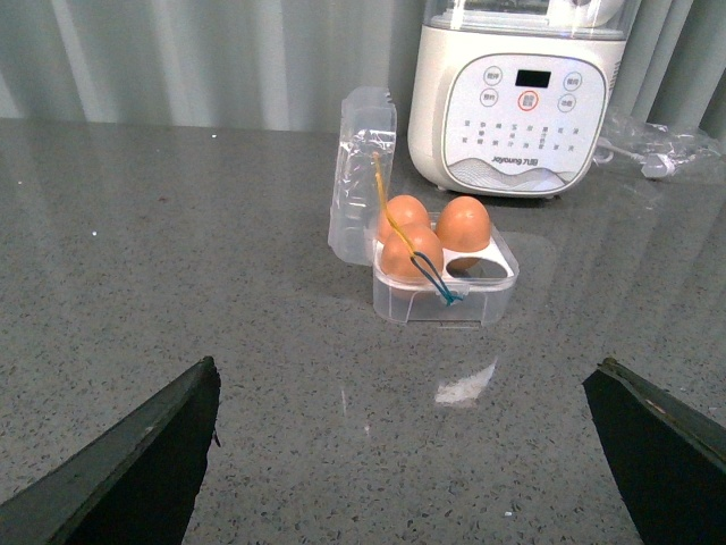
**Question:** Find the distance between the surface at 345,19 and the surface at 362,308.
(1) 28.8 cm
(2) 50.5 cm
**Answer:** (2) 50.5 cm

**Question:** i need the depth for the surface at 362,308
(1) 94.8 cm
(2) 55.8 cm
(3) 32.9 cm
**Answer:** (3) 32.9 cm

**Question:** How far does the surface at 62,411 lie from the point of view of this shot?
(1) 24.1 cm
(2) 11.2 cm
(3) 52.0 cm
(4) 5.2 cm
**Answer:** (1) 24.1 cm

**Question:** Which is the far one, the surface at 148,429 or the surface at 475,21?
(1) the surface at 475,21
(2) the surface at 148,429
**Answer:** (1) the surface at 475,21

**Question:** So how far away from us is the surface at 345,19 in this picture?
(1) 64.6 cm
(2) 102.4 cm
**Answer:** (1) 64.6 cm

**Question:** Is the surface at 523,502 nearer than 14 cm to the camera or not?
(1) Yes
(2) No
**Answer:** (2) No

